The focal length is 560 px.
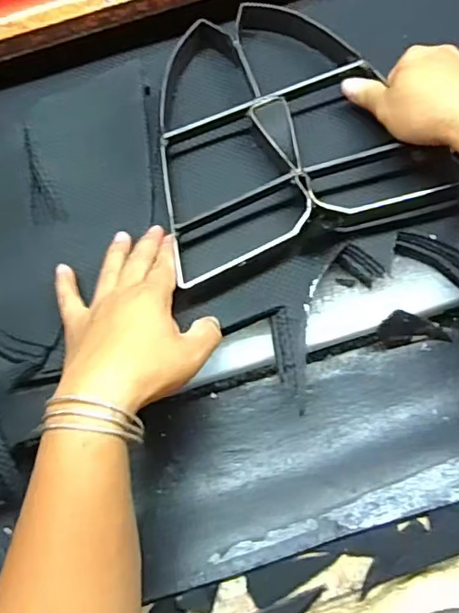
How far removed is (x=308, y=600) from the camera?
1.375ft

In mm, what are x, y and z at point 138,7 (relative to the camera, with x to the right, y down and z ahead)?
(-80, -263, 471)

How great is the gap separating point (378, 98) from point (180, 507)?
35.7 cm

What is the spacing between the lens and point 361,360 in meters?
0.487

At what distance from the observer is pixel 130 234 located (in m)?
0.465

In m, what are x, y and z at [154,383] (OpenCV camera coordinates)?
(-0.048, 0.049, 0.361)

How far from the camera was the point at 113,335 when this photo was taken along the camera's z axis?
1.205 ft

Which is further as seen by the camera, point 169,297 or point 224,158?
point 224,158

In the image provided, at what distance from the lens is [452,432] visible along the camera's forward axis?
45.9 centimetres

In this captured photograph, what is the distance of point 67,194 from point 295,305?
22.2 cm

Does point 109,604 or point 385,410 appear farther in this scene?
point 385,410

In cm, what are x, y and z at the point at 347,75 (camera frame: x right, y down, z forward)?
(9.9, -19.4, 46.1)

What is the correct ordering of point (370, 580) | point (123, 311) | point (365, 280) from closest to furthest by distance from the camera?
point (123, 311) < point (370, 580) < point (365, 280)

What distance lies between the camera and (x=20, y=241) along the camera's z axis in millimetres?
470

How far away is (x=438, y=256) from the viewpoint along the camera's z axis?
453 mm

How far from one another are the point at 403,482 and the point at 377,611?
0.091 metres

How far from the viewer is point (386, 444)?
0.462m

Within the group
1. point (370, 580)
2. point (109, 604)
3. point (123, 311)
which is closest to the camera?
point (109, 604)

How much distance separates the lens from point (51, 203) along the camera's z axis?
1.575 ft

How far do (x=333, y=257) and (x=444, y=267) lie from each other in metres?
0.089

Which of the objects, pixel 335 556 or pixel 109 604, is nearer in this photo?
pixel 109 604

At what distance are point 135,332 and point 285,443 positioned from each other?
175 mm

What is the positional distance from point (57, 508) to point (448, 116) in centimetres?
35.4
